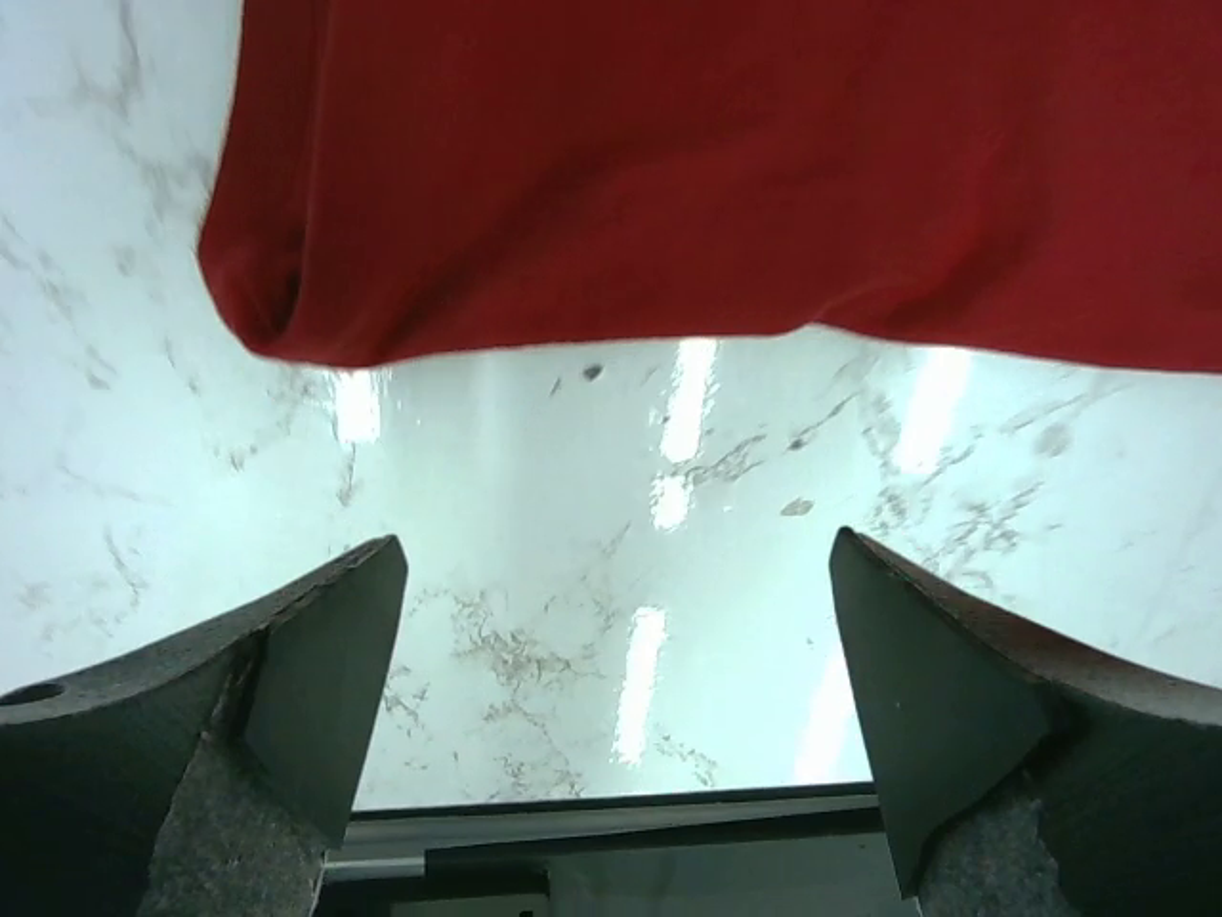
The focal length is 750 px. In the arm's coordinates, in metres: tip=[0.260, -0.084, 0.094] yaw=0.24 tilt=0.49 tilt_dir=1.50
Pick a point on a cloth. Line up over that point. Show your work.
Cloth: at (455, 172)
Spot straight below the gripper: (571, 414)
Gap right in the picture: about -0.027 m
Gap up in the picture: about 0.069 m
Picture right, in the arm's axes = (cos(yaw), sin(yaw)) = (cos(0.24), sin(0.24)) = (0.971, 0.238)
Picture up, in the arm's axes = (-sin(yaw), cos(yaw)) = (-0.238, 0.971)
Move = gap right * picture right + gap up * picture up = -0.027 * (0.971, 0.238) + 0.069 * (-0.238, 0.971) = (-0.043, 0.061) m
Target = tip + move = (0.260, -0.084) + (-0.043, 0.061) = (0.217, -0.023) m
Distance to move = sqrt((-0.043)^2 + 0.061^2) = 0.075 m
Lined up already (within 0.02 m)? 0.075 >= 0.02, so no
